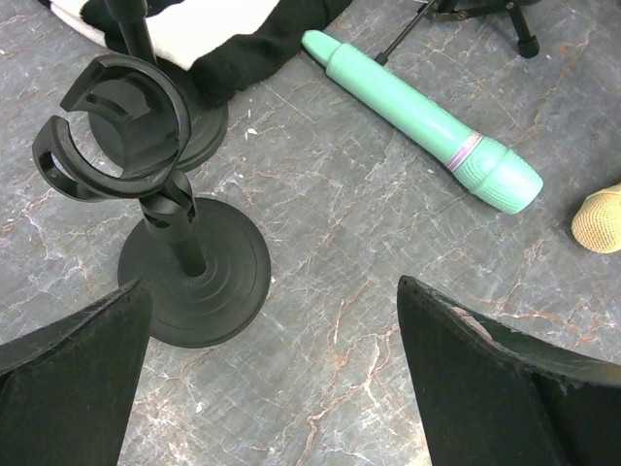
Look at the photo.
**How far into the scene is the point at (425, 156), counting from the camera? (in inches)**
about 14.9 inches

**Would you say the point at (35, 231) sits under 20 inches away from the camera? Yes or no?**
yes

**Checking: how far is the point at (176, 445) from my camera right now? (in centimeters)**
about 28.0 centimeters

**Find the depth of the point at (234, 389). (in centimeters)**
about 29.6 centimeters

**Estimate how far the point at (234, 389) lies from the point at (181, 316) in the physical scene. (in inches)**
about 2.6 inches

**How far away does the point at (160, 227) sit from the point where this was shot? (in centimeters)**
about 16.9 centimeters

